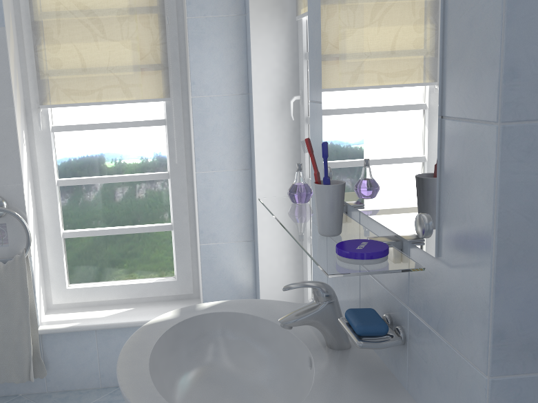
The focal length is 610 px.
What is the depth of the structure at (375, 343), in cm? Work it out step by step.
Endpoints: (342, 326), (403, 336)
Actual size ≈ 11.4 cm
Size in pixels = √((403 - 342)² + (336 - 326)²) = 62 px
Distance from the camera = focal length · actual size / size in pixels = 610 · 11.4 / 62 = 112.2 cm
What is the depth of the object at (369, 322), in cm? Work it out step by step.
Endpoints: (348, 323), (386, 323)
Actual size ≈ 7.1 cm
Size in pixels = 386 - 348 = 38 px
Distance from the camera = focal length · actual size / size in pixels = 610 · 7.1 / 38 = 114.0 cm
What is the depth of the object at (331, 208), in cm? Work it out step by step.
Endpoints: (330, 179), (330, 237)
Actual size ≈ 10.6 cm
Size in pixels = 237 - 179 = 58 px
Distance from the camera = focal length · actual size / size in pixels = 610 · 10.6 / 58 = 111.5 cm
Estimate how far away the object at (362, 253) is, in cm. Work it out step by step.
Endpoints: (335, 251), (388, 251)
Actual size ≈ 8.6 cm
Size in pixels = 388 - 335 = 53 px
Distance from the camera = focal length · actual size / size in pixels = 610 · 8.6 / 53 = 99.0 cm
